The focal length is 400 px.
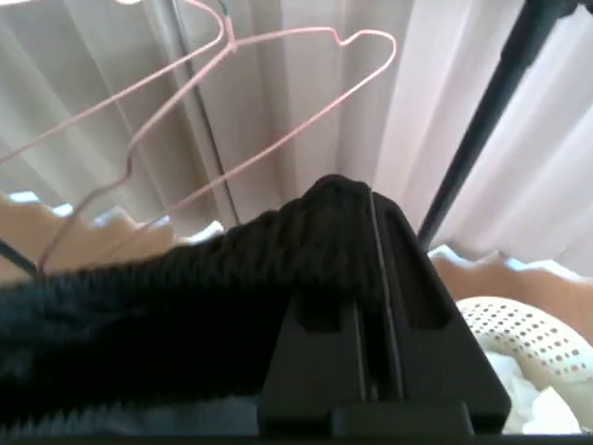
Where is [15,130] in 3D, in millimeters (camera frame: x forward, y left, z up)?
(1107, 735, 242)

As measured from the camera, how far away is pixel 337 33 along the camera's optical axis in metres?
0.720

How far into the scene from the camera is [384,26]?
67.6cm

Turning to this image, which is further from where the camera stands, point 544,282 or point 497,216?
point 544,282

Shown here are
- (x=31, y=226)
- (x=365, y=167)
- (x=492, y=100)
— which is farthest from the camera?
(x=31, y=226)

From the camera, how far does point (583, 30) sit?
626mm

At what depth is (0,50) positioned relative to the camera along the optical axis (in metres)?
0.867

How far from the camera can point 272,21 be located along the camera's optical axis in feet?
2.307

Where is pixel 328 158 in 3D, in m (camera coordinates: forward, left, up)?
(1.038, -0.084, 0.164)

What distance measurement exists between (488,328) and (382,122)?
0.724m

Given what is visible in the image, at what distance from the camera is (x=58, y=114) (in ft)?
3.313

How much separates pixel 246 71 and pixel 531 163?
0.690 metres

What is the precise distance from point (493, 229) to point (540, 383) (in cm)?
46.4

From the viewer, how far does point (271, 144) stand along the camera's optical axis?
3.328 ft

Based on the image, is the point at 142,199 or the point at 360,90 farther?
the point at 142,199

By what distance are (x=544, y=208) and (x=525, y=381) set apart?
503mm

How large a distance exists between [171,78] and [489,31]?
604mm

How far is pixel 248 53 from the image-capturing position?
0.787 m

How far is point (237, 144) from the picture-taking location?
0.993 meters

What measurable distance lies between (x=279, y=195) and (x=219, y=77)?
1.546 feet

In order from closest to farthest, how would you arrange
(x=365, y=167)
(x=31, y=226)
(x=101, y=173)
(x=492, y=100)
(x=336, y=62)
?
(x=492, y=100) < (x=336, y=62) < (x=365, y=167) < (x=101, y=173) < (x=31, y=226)

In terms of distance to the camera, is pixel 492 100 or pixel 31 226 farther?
pixel 31 226

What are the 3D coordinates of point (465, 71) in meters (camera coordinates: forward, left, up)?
(0.741, -0.322, 0.289)
